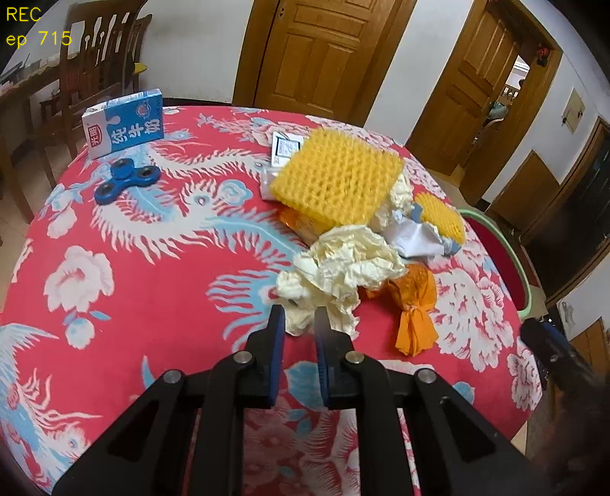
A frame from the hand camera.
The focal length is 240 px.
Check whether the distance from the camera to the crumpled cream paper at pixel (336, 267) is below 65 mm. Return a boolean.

false

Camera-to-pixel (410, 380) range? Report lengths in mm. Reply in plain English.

Pixel (410, 380) lies at roughly 69 mm from the camera.

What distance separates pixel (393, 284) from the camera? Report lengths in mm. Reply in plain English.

Pixel (393, 284) has a depth from the camera of 143 mm.

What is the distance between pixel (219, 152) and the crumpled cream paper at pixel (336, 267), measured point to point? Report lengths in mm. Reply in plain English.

Going straight from pixel (219, 152) to the crumpled cream paper at pixel (336, 267) covers 207 mm.

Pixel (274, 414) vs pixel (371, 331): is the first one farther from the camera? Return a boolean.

false

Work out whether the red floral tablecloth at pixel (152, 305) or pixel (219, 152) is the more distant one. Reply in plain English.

Comparing pixel (219, 152) and the red floral tablecloth at pixel (152, 305), the more distant object is pixel (219, 152).

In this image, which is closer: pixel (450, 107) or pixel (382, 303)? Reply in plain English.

Between pixel (450, 107) and pixel (382, 303), the one that comes first in depth is pixel (382, 303).

